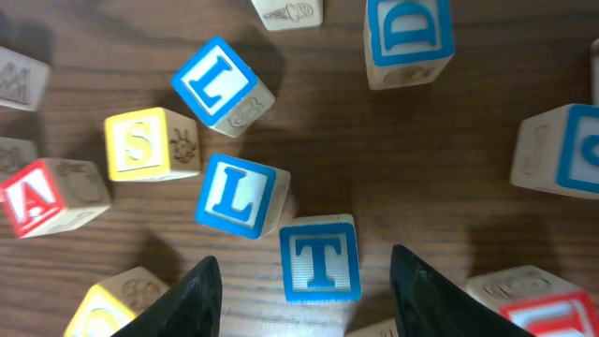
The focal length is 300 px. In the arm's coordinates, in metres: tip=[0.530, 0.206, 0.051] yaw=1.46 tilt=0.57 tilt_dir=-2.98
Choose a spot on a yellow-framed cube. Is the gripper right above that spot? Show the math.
Yellow-framed cube: at (153, 144)
Where the gripper would land: (306, 264)
Offset right in the image ≈ -0.068 m
Offset up in the image ≈ 0.049 m
Image right, in the arm's axes = (cos(yaw), sin(yaw)) = (cos(1.46), sin(1.46)) = (0.111, 0.994)
Image up, in the arm's axes = (-sin(yaw), cos(yaw)) = (-0.994, 0.111)
Move = offset right × image right + offset up × image up = -0.068 × (0.111, 0.994) + 0.049 × (-0.994, 0.111) = (-0.056, -0.062) m
New position = tip + move = (0.530, 0.206) + (-0.056, -0.062) = (0.474, 0.144) m
Distance to move = √((-0.056)² + (-0.062)²) = 0.084 m
Lined up (within 0.02 m)? 0.084 ≥ 0.02, so no
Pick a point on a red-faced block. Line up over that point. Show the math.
Red-faced block: at (54, 193)
Where the gripper would land: (306, 264)
Offset right in the image ≈ -0.119 m
Offset up in the image ≈ 0.027 m
Image right, in the arm's axes = (cos(yaw), sin(yaw)) = (cos(1.46), sin(1.46)) = (0.111, 0.994)
Image up, in the arm's axes = (-sin(yaw), cos(yaw)) = (-0.994, 0.111)
Move = offset right × image right + offset up × image up = -0.119 × (0.111, 0.994) + 0.027 × (-0.994, 0.111) = (-0.040, -0.115) m
New position = tip + move = (0.530, 0.206) + (-0.040, -0.115) = (0.490, 0.091) m
Distance to move = √((-0.040)² + (-0.115)²) = 0.122 m
Lined up to begin with (within 0.02 m)? 0.122 ≥ 0.02, so no
